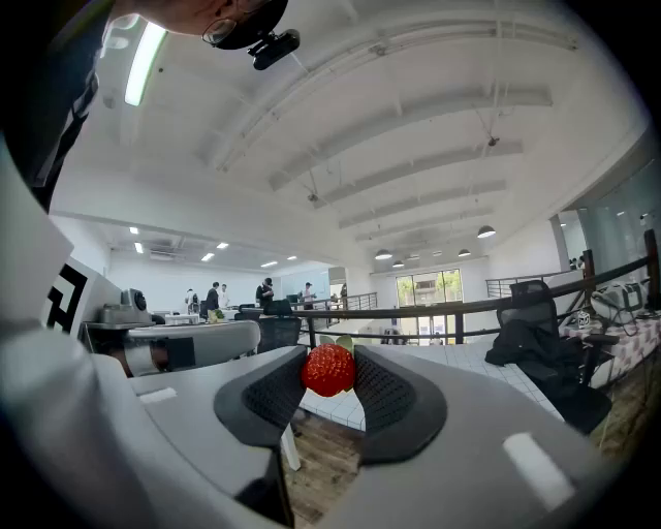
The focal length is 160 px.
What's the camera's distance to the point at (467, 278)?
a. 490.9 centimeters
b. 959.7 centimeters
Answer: a
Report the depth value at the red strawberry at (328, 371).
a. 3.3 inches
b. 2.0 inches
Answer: a
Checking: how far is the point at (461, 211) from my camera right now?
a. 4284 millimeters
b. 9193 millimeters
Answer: a
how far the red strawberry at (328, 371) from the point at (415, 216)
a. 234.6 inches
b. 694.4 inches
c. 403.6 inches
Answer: a
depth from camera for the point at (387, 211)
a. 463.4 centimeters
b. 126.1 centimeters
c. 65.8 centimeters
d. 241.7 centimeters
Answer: a
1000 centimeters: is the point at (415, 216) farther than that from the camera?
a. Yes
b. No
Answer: b
